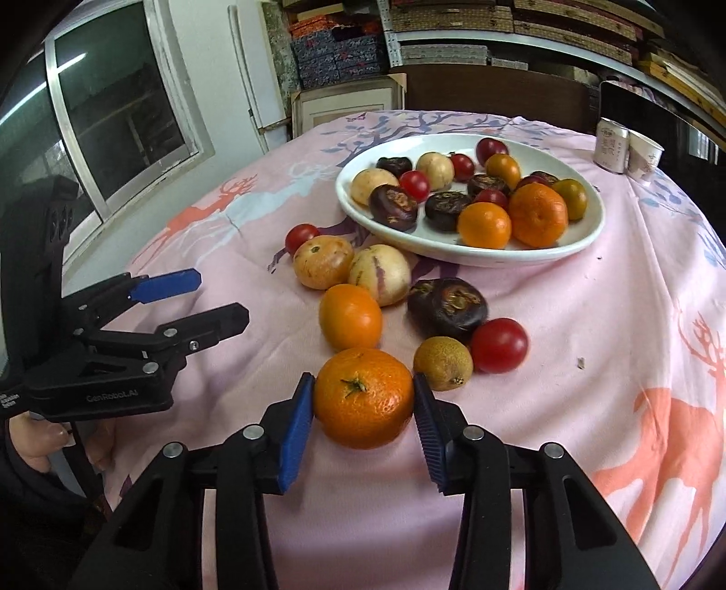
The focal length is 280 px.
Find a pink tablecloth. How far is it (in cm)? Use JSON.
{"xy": [590, 318], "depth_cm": 14.1}
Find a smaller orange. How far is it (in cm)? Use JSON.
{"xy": [350, 317], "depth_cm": 13.9}
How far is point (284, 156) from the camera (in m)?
0.438
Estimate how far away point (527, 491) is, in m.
0.061
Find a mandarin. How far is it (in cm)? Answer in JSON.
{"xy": [363, 396], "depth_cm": 10.0}
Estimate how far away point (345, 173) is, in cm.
25.5
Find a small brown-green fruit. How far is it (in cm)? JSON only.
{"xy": [442, 362], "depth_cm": 12.2}
